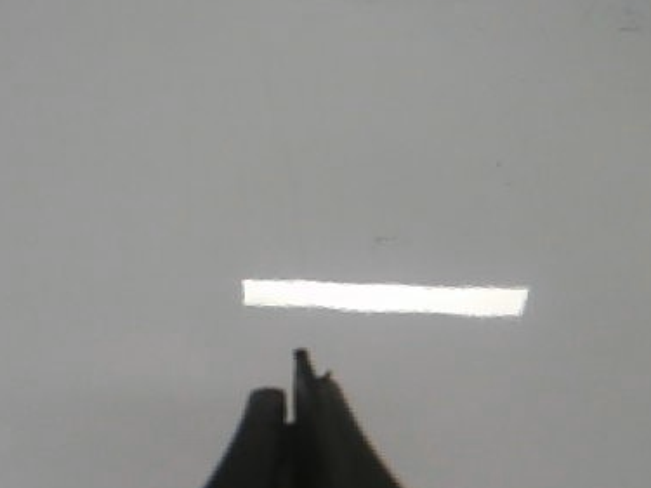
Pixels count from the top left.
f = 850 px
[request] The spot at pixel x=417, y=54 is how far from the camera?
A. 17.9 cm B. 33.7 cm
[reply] B. 33.7 cm
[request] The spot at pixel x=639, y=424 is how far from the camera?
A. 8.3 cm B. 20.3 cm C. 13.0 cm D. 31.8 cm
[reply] D. 31.8 cm
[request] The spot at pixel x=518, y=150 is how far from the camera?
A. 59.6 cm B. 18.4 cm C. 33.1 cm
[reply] C. 33.1 cm
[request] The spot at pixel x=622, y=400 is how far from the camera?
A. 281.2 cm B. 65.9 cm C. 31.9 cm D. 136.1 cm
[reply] C. 31.9 cm
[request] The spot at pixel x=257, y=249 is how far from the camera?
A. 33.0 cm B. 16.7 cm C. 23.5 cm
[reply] A. 33.0 cm
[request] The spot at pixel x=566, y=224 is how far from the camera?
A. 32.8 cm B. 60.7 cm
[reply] A. 32.8 cm
